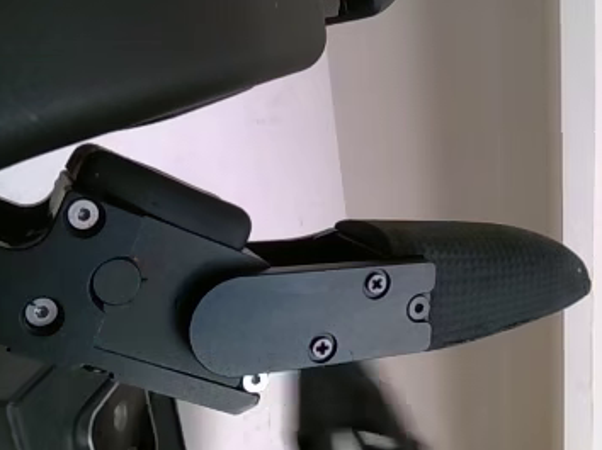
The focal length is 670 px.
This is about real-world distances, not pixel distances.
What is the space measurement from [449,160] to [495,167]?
0.141 feet

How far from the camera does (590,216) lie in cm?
61.7

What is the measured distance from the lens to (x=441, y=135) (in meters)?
0.64

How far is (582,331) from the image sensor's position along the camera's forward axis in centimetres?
63.8

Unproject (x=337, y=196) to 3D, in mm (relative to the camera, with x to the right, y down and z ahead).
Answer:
(35, -28, 653)

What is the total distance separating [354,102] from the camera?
2.126 feet

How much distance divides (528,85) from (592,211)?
0.421ft

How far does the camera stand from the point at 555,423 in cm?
68.7

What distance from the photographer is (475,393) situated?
72.2 cm

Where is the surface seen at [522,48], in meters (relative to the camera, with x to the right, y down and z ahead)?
(0.198, -0.158, 0.600)

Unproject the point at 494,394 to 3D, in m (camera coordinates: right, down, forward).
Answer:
(0.203, 0.179, 0.718)

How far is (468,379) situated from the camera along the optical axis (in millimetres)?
719

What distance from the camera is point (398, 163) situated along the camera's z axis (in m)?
0.66

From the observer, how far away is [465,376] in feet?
2.36
